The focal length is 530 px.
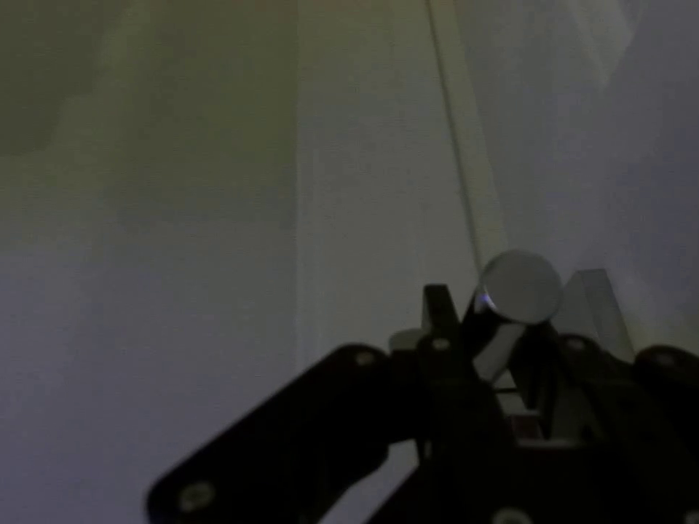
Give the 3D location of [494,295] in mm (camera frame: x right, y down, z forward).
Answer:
(36, 8, 133)

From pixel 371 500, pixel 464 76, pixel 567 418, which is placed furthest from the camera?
pixel 464 76

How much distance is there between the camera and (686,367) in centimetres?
11.3

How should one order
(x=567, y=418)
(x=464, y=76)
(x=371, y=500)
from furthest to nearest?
1. (x=464, y=76)
2. (x=371, y=500)
3. (x=567, y=418)

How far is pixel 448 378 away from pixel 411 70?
31.1 cm

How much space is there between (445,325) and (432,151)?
0.221 metres

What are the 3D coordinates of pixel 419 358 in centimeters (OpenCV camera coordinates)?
(1.6, 2.2, 12.3)

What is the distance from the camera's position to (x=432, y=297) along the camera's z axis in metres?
0.159

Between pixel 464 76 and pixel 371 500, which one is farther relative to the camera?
pixel 464 76

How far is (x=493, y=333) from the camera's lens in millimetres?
134

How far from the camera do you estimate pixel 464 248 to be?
0.993ft

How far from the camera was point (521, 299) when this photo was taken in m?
0.132

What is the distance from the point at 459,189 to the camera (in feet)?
1.064

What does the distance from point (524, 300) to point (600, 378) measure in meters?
0.030

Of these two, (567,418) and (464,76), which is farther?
(464,76)

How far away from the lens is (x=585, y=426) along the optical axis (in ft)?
0.314

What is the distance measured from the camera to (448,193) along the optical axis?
1.059 ft

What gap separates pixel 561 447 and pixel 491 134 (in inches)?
10.79

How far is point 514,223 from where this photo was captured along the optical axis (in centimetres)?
30.9

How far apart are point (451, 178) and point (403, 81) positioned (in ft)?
0.288

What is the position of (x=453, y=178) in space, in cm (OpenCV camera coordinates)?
(6.5, -5.2, 32.9)
